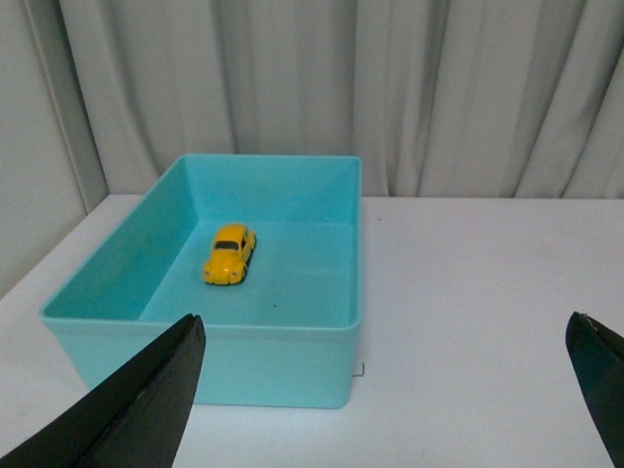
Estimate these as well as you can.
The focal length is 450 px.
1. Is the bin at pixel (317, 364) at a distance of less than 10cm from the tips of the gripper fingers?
Nope.
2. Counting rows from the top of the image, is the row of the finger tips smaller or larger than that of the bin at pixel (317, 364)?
Smaller.
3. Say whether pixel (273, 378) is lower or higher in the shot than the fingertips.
Lower.
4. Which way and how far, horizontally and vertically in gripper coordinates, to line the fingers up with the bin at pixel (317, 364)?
2.4cm left and 18.8cm down.
